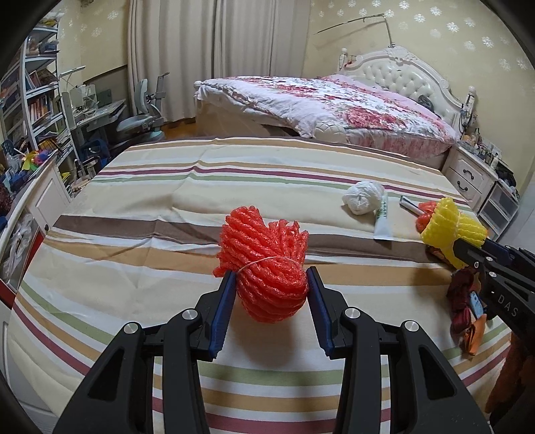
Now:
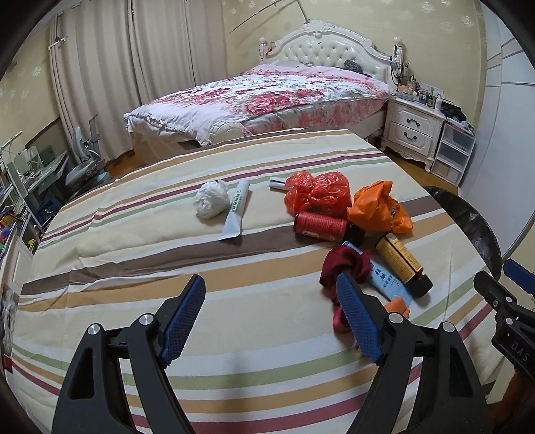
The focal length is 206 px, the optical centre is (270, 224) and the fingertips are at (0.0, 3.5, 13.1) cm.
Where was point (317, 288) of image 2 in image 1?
[441, 297]
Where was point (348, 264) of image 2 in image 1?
[468, 284]
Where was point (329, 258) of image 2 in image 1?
[456, 276]
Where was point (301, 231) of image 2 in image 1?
[433, 250]
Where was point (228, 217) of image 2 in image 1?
[379, 220]
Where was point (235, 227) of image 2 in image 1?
[389, 231]
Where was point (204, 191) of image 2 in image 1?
[364, 189]
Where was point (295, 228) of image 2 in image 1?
[430, 247]
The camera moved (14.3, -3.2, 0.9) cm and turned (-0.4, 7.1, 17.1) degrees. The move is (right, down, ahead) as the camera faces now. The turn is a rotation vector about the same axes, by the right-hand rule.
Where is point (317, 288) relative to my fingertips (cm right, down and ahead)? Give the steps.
Match in image 1: (441, 297)
Lens distortion: too large to triangulate
Depth by eye ≈ 17.0 cm
Right of the camera ≈ 4.1 cm
Down from the camera ≈ 5.6 cm
Offset = (right, down, depth) − fingertips = (4.1, 5.6, 17.0) − (0.0, 3.5, 13.1) = (4.1, 2.1, 3.9) cm
Would closing now pinch that exact spot? no
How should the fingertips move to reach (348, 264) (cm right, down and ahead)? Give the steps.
Match in image 1: (468, 284)
Lens distortion: too large to triangulate
Depth by eye ≈ 15.2 cm
Right of the camera ≈ 6.1 cm
Down from the camera ≈ 3.2 cm
Offset = (right, down, depth) − fingertips = (6.1, 3.2, 15.2) − (0.0, 3.5, 13.1) = (6.1, -0.3, 2.1) cm
Would closing now pinch that exact spot? no
